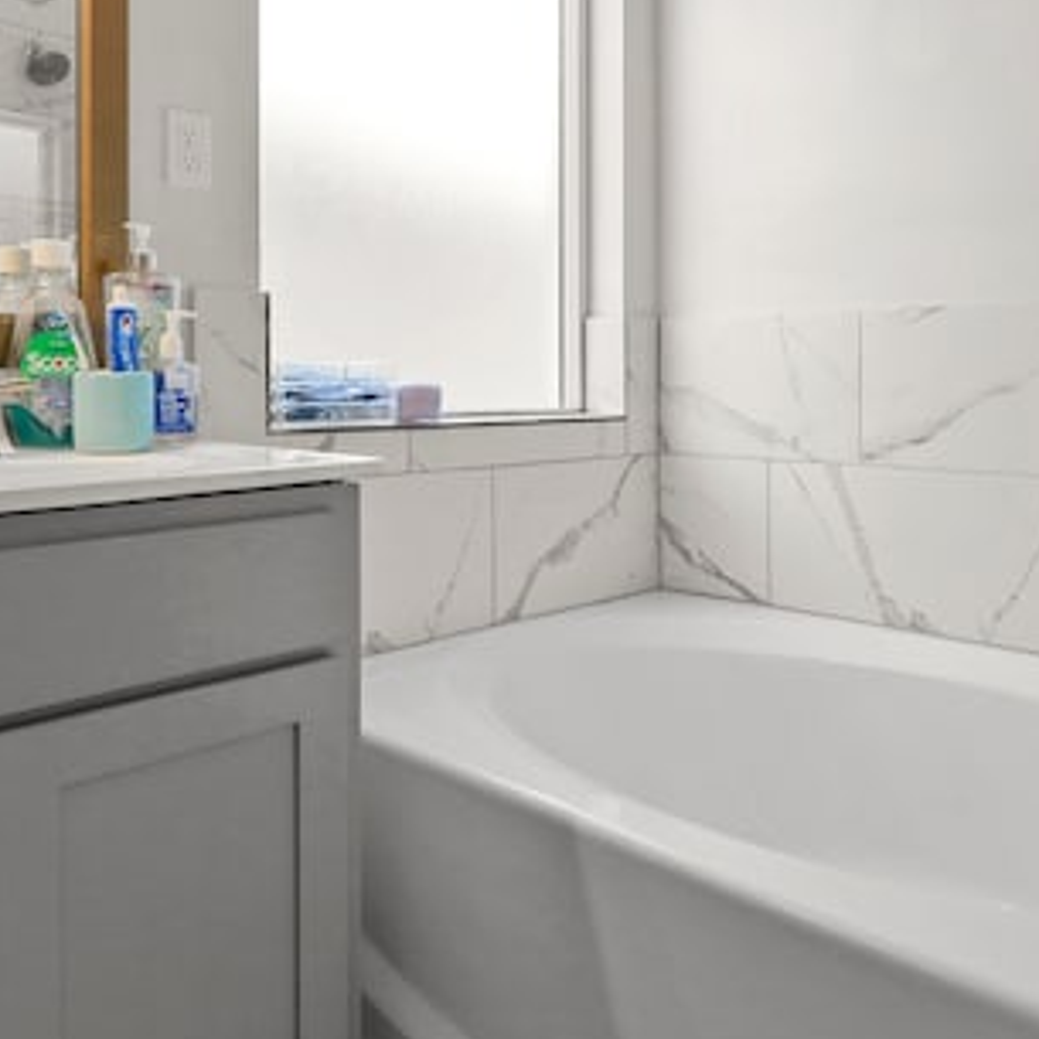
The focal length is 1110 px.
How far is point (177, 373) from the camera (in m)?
1.422
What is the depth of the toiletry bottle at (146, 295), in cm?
141.4
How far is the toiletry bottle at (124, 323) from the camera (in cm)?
138.2
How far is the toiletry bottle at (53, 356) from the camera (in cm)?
134.0
